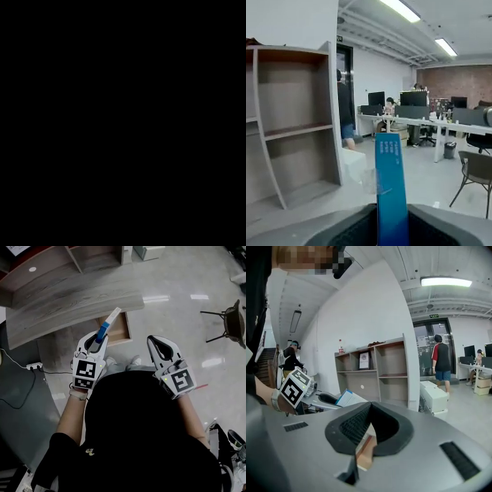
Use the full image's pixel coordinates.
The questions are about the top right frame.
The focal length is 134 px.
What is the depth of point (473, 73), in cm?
441.9
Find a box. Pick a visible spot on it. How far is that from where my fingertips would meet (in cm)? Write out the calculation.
Where the fingertips would meet: at (396, 201), depth ~ 11.0 cm
Box: at (390, 195), depth ~ 9.4 cm
Forward = object depth - fingertip depth = 9.4 - 11.0 = -1.6 cm
Right of the fingertips ~ -0.5 cm
Down from the fingertips ~ -1.3 cm
Total distance = sqrt(forward**2 + right**2 + down**2) = sqrt((-1.6)**2 + (-0.5)**2 + (-1.3)**2) = 2.1 cm
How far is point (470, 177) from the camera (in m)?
1.24
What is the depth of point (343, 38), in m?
2.97
